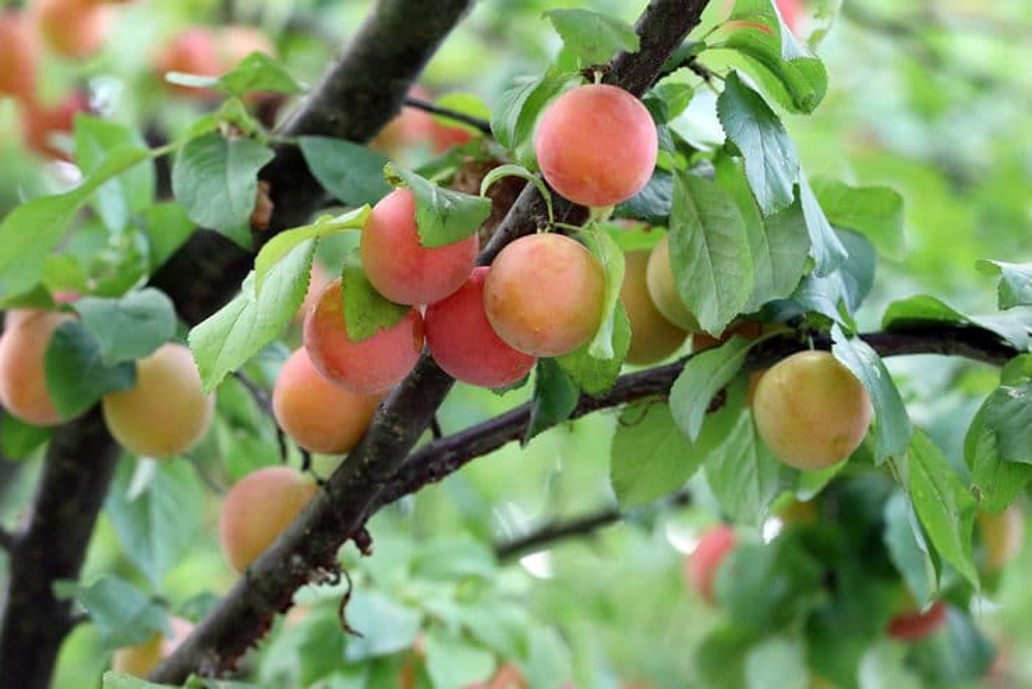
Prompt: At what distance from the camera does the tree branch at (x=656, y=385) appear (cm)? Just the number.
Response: 64.8

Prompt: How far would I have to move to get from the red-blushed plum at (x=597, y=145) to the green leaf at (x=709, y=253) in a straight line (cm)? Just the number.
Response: 6.4

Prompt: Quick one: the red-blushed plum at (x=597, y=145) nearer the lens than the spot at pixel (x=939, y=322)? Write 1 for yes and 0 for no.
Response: 1

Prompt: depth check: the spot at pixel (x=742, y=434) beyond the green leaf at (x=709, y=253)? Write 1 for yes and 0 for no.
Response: 1

